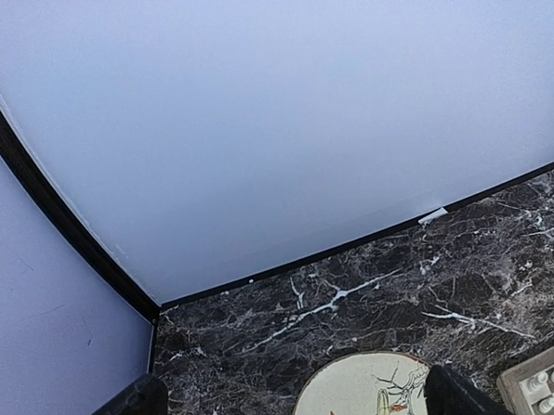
Is the fingertip distance to the round cream bird-painted plate at [364, 399] shorter than 20 cm? Return a boolean. false
